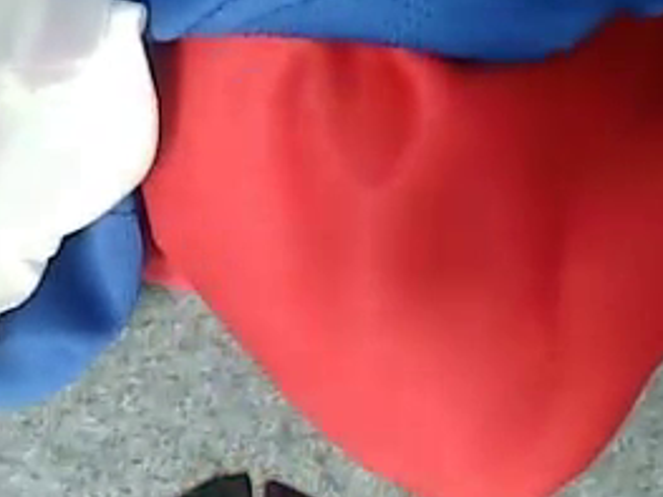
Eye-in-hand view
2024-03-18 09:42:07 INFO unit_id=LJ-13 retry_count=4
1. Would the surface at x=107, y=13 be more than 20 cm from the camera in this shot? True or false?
false
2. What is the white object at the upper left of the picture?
It appears to be a piece of crumpled white fabric.
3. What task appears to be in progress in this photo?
The gripper appears to be handling or sorting pieces of cloth.
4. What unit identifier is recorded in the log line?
LJ-13.
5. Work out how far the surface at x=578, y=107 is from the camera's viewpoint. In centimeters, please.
16.5
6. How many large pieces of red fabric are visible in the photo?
One.
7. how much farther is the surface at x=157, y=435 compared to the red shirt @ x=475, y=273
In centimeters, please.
7.7
